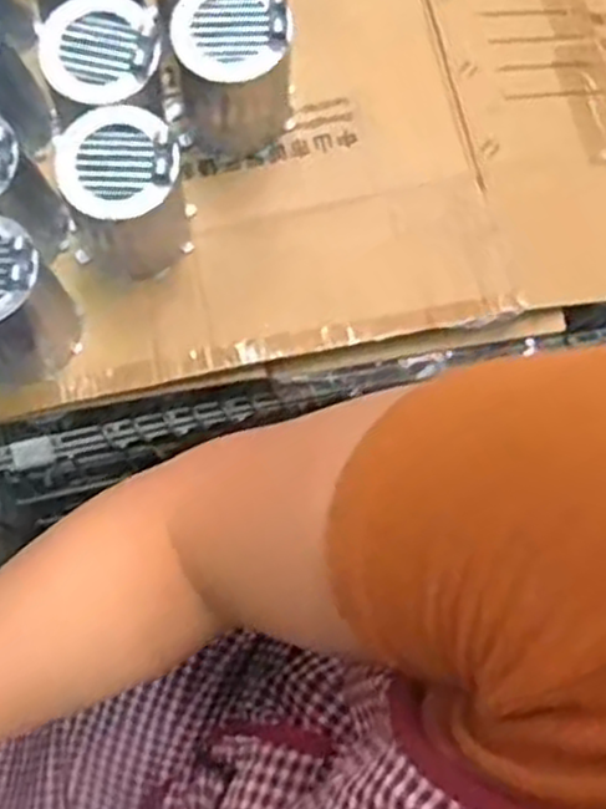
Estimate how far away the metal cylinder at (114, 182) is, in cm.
71.6
